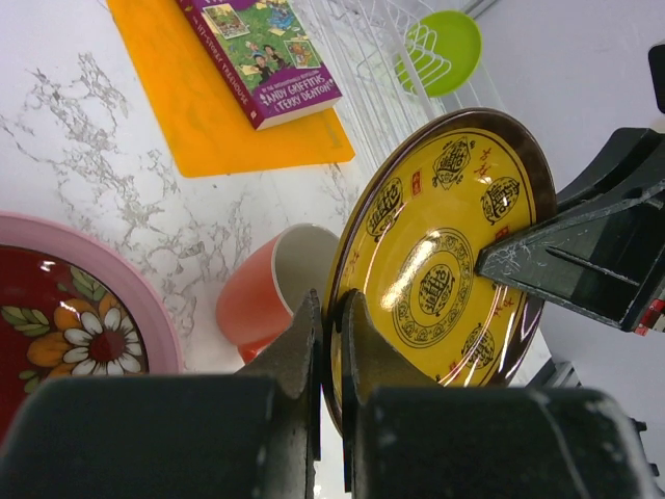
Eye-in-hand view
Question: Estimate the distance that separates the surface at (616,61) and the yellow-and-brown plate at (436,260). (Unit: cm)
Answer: 74.6

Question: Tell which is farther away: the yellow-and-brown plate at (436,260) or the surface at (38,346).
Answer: surface at (38,346)

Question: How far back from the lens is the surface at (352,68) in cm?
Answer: 64.0

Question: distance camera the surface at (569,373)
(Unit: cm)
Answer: 77.7

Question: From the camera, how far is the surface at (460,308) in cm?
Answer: 20.1

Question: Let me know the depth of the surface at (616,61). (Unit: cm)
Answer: 69.2

